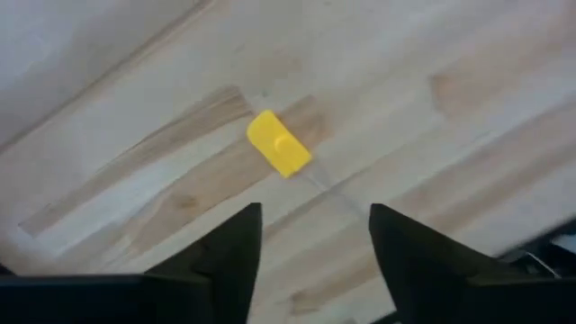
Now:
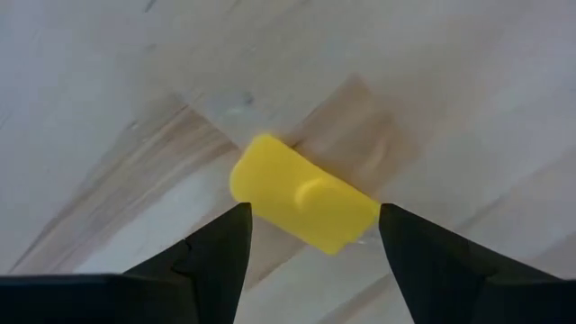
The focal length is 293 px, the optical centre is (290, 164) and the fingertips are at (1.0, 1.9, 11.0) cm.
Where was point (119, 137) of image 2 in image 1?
[205, 97]
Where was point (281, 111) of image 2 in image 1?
[277, 102]
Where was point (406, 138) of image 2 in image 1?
[329, 125]
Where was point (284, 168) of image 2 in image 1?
[272, 128]
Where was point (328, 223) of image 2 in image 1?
[287, 160]
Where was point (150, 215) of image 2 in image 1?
[204, 139]
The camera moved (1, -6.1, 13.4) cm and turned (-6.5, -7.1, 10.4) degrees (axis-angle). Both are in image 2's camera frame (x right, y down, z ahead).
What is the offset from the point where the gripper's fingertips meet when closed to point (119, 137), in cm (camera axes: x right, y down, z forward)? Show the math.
Match in image 1: (205, 97)
Lens distortion: small
With the camera's turn undone = (205, 97) rotated by (6.5, 7.1, -10.4) degrees = (228, 77)
Disparity in x = 228 − 119 = 109 px
Pixels from centre = 228 − 290 = -62 px
Depth = (focal length × move right − pixels from centre × move ahead) ÷ disparity = (293 × 1 − (-62) × 13.4) ÷ 109 = (293 − (-830.8)) ÷ 109 = 1123.8 ÷ 109 = 10.3 cm
Right of the camera = (x − centre x) × depth ÷ focal length = (119 − 290) × 10.3 ÷ 293 = -6.0 cm
Down from the camera = (y − centre y) × depth ÷ focal length = (137 − 164) × 10.3 ÷ 293 = -0.9 cm
From the fingertips = (right, down, depth) − fingertips = (-6.0, -0.9, 10.3) − (1.0, 1.9, 11.0) = (-7.0, -2.8, -0.7) cm
Between the fingers? no
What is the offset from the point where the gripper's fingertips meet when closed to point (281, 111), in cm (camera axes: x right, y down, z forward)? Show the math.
Match in image 1: (277, 102)
Lens distortion: small
With the camera's turn undone = (277, 102) rotated by (6.5, 7.1, -10.4) degrees = (299, 67)
Disparity in y = 67 − 111 = -44 px
Pixels from centre = 67 − 164 = -97 px
Depth = (focal length × move down − pixels from centre × move ahead) ÷ disparity = (293 × (-6.1) − (-97) × 13.4) ÷ (-44) = (-1787.3 − (-1299.8)) ÷ (-44) = -487.5 ÷ (-44) = 11.1 cm
Right of the camera = (x − centre x) × depth ÷ focal length = (281 − 290) × 11.1 ÷ 293 = -0.3 cm
Down from the camera = (y − centre y) × depth ÷ focal length = (111 − 164) × 11.1 ÷ 293 = -2.0 cm
From the fingertips = (right, down, depth) − fingertips = (-0.3, -2.0, 11.1) − (1.0, 1.9, 11.0) = (-1.3, -3.9, 0.1) cm
Between the fingers? no
